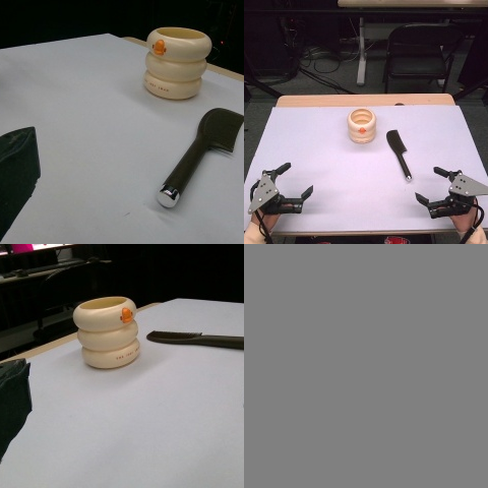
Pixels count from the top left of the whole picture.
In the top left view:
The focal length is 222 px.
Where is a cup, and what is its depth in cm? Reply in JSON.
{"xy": [177, 62], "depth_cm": 33.3}
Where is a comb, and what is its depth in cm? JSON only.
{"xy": [202, 150], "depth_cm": 25.1}
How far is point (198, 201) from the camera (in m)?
0.210
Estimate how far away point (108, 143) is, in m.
0.274
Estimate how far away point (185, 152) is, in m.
0.266
